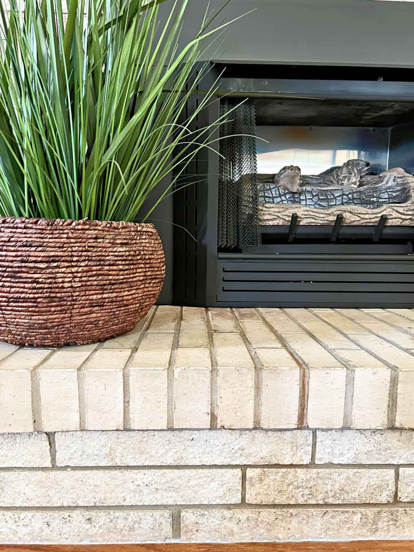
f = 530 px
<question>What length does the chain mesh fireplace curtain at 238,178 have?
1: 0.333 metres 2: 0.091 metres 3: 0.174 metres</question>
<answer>1: 0.333 metres</answer>
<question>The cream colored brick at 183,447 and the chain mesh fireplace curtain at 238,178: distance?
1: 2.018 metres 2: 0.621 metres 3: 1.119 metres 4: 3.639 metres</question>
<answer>2: 0.621 metres</answer>
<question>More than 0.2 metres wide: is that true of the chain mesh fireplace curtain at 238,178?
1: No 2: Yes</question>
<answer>1: No</answer>
